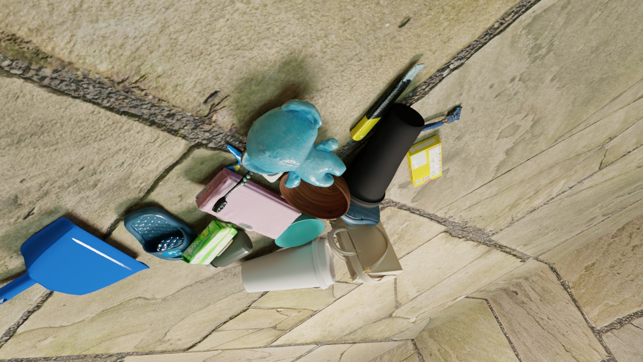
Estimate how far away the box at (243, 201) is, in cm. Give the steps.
Edge pixels: (206, 185), (287, 227)
Real span parallel to the image plane ~ 18.4 cm
Apparent span = sqrt((287 - 206)**2 + (227 - 185)**2) = 91 px
Focal length ~ 460 px
Depth = focal length * real span / apparent span = 460 * 18.4 / 91 = 93.0 cm
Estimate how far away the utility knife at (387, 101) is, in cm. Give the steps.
Edge pixels: (419, 63), (353, 139)
Real span parallel to the image plane ~ 18.5 cm
Apparent span = sqrt((419 - 353)**2 + (139 - 63)**2) = 101 px
Depth = focal length * real span / apparent span = 460 * 18.5 / 101 = 84.3 cm
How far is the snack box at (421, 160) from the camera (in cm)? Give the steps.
Edge pixels: (436, 135), (414, 186)
Real span parallel to the image plane ~ 13.2 cm
Apparent span = sqrt((436 - 414)**2 + (186 - 135)**2) = 56 px
Depth = focal length * real span / apparent span = 460 * 13.2 / 56 = 108.4 cm
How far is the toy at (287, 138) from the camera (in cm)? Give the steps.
Edge pixels: (241, 163), (344, 163)
Real span parallel to the image plane ~ 17.6 cm
Apparent span = 344 - 241 = 103 px
Depth = focal length * real span / apparent span = 460 * 17.6 / 103 = 78.6 cm
